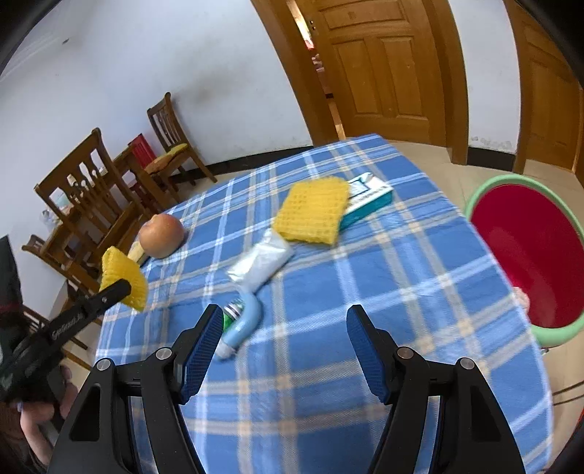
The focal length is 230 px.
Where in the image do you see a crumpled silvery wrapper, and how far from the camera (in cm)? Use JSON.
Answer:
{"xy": [261, 261], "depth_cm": 21.7}

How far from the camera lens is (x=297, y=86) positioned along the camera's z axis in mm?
1038

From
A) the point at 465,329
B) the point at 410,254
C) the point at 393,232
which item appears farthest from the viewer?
the point at 393,232

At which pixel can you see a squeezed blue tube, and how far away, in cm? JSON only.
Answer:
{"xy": [243, 325], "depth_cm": 18.8}

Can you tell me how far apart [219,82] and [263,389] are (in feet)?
5.359

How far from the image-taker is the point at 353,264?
0.671 feet

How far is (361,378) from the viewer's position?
139mm

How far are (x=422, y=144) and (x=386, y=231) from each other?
1.448m

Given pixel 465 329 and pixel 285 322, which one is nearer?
pixel 465 329

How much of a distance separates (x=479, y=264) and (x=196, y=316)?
0.295 metres

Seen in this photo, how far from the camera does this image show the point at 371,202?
0.753 feet

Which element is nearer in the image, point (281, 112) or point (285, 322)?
point (285, 322)

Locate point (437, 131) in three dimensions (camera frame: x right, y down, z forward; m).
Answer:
(0.954, -0.750, 1.056)

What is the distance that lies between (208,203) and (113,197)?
0.939 m

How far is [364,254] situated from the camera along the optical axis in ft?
0.680

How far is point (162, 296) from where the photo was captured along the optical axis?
0.272 meters

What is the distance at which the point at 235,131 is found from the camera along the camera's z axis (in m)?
1.473

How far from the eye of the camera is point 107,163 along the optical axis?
745 mm

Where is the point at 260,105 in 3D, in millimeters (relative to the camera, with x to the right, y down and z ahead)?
(-173, -927, 1234)

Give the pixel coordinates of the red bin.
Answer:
(529, 252)
